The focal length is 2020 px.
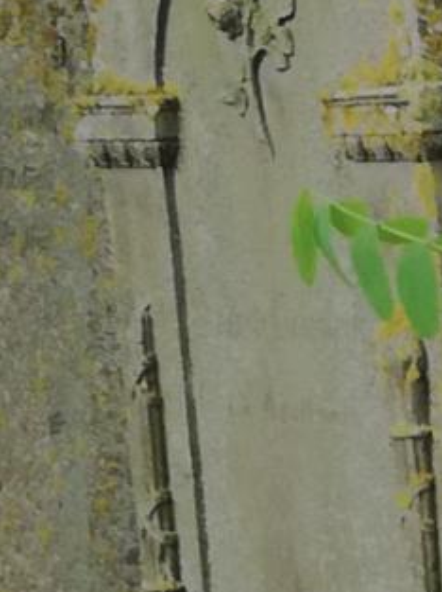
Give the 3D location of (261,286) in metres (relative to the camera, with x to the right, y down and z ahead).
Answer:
(0.07, -0.02, 3.49)

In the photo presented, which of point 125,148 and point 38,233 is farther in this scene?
point 38,233

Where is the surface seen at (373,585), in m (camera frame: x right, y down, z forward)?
(0.25, 0.47, 3.33)

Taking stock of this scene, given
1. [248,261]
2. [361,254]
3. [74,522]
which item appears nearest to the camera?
[361,254]

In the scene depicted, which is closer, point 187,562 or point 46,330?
point 187,562

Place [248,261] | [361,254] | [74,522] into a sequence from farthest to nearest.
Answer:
[74,522] > [248,261] > [361,254]

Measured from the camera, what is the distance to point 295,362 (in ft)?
11.2

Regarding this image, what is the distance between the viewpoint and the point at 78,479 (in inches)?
180

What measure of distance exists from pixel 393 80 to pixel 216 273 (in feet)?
2.25

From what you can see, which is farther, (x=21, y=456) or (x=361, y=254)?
(x=21, y=456)

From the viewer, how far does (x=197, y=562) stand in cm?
379

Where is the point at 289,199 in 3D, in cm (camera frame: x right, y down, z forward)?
(11, -16, 337)

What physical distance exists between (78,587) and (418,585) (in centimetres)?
156

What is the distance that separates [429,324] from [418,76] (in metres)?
1.72

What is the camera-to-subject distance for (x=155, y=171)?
3657mm

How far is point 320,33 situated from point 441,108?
1.05 feet

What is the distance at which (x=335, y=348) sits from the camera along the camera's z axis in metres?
3.32

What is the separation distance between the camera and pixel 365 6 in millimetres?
3101

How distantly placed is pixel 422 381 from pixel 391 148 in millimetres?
364

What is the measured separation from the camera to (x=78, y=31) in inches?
177

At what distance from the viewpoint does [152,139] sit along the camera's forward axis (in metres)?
3.62

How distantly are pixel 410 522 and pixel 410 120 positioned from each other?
0.64 meters

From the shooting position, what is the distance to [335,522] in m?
3.39
